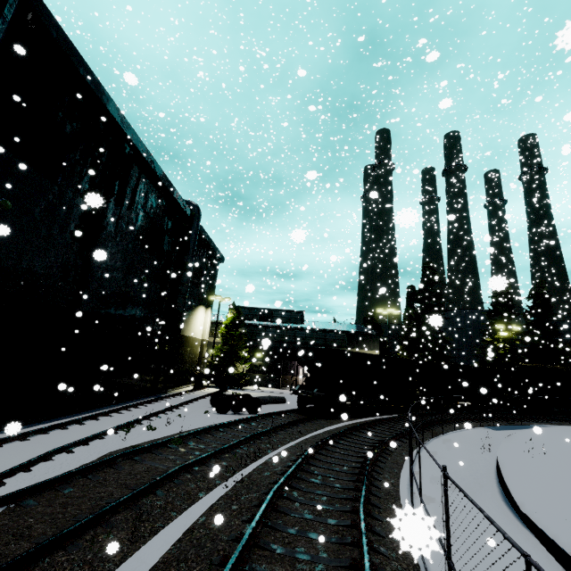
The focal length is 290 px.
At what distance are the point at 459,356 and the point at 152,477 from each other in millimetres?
46848

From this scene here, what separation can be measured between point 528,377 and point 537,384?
106 centimetres

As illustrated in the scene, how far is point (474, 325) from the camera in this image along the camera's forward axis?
4347 centimetres

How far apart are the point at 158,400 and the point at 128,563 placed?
1598 cm

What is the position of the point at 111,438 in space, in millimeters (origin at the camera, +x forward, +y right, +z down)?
(10641, -6468, 5703)

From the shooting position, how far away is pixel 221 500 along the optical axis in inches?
276

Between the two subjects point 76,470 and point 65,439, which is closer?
point 76,470

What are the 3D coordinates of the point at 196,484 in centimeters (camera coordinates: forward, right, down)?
(762, -237, 530)

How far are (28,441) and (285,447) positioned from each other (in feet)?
29.4

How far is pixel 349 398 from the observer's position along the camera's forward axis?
64.7ft

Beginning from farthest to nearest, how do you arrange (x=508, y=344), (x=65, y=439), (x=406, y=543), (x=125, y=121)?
(x=508, y=344), (x=125, y=121), (x=65, y=439), (x=406, y=543)

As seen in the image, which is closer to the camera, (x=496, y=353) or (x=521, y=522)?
(x=521, y=522)

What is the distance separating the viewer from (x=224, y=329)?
32.7m

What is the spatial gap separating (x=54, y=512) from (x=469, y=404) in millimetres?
37170

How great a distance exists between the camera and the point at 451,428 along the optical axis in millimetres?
18656

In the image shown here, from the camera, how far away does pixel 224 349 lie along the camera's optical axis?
107 feet

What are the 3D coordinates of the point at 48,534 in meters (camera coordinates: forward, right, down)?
(5.06, -4.20, 4.42)

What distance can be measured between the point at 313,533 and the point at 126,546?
349 centimetres

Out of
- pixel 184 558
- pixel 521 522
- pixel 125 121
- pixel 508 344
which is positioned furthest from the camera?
pixel 508 344

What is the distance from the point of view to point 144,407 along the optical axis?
16844 millimetres

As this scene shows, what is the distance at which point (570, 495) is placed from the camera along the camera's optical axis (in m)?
8.77

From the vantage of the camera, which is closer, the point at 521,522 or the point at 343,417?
the point at 343,417

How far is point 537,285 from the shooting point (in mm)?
39844
